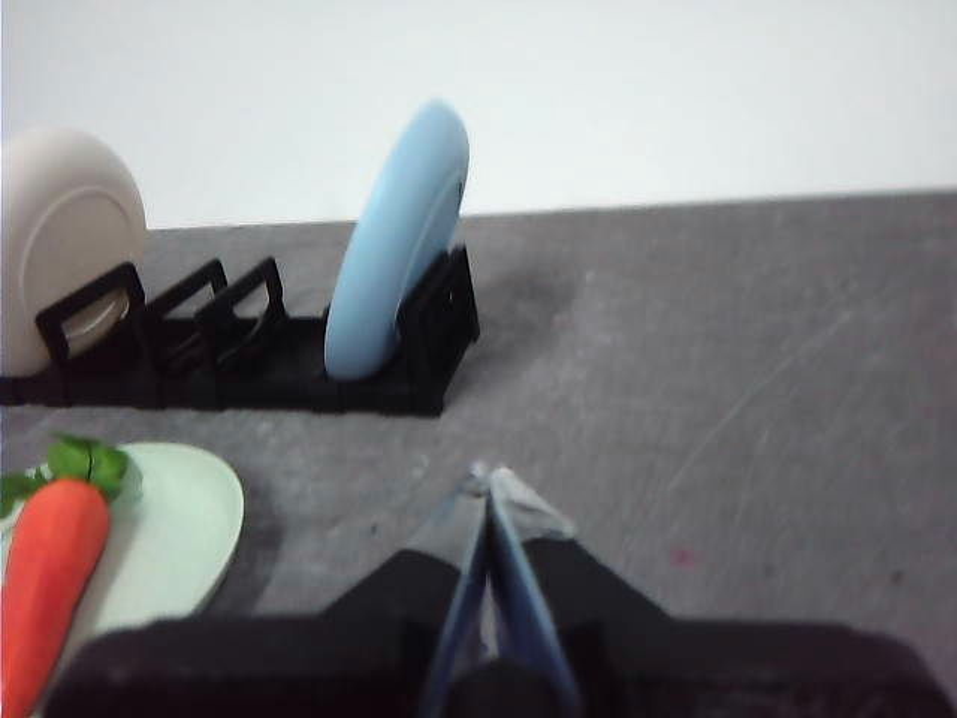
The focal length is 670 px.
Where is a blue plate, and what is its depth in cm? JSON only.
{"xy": [404, 231], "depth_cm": 37.3}
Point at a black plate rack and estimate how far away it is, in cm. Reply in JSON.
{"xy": [214, 358], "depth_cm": 47.9}
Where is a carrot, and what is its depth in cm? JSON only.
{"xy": [62, 530], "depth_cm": 34.5}
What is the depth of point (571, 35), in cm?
67.4
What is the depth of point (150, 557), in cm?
36.9
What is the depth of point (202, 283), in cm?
53.2
